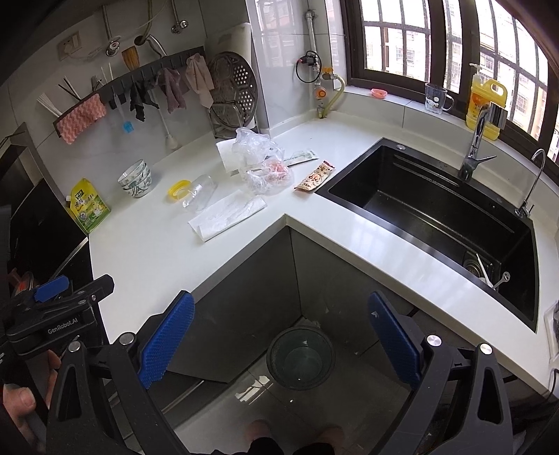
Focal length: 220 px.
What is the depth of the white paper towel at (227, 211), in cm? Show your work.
True size ≈ 16.9 cm
Endpoints: (195, 230), (256, 196)
Size in the image = sqrt((256 - 195)^2 + (230 - 196)^2) = 70 px
Depth = focal length * true size / size in the image = 220 * 16.9 / 70 = 53.1 cm
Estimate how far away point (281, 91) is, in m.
0.666
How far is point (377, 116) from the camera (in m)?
0.686
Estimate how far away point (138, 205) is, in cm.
59.8
